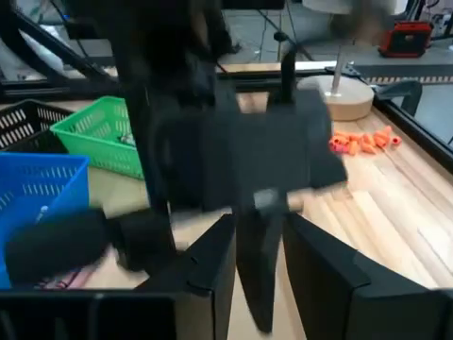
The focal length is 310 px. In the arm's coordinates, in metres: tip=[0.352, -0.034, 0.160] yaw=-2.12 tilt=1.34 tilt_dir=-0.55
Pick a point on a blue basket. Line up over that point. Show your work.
Blue basket: at (23, 182)
Going straight down, the gripper lands: below the image
Error right in the image: about -0.260 m
Error up in the image: about 0.210 m
Image right, in the arm's axes = (cos(yaw), sin(yaw)) = (cos(-2.12), sin(-2.12)) = (-0.522, -0.853)
Image up, in the arm's axes = (-sin(yaw), cos(yaw)) = (0.853, -0.522)
Move = error right * image right + error up * image up = -0.260 * (-0.522, -0.853) + 0.210 * (0.853, -0.522) = (0.315, 0.112) m
Goal = tip + move = (0.352, -0.034) + (0.315, 0.112) = (0.667, 0.078) m
Distance to move = sqrt(0.315^2 + 0.112^2) = 0.334 m
Lined up before moving (within 0.02 m)? 0.334 >= 0.02, so no
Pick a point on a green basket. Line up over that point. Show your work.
Green basket: at (107, 118)
Going straight down, the gripper lands: below the image
Error right in the image: about -0.206 m
Error up in the image: about 0.354 m
Image right, in the arm's axes = (cos(yaw), sin(yaw)) = (cos(-2.12), sin(-2.12)) = (-0.522, -0.853)
Image up, in the arm's axes = (-sin(yaw), cos(yaw)) = (0.853, -0.522)
Move = error right * image right + error up * image up = -0.206 * (-0.522, -0.853) + 0.354 * (0.853, -0.522) = (0.409, -0.009) m
Goal = tip + move = (0.352, -0.034) + (0.409, -0.009) = (0.761, -0.043) m
Distance to move = sqrt(0.409^2 + (-0.009)^2) = 0.409 m
Lined up before moving (within 0.02 m)? 0.409 >= 0.02, so no
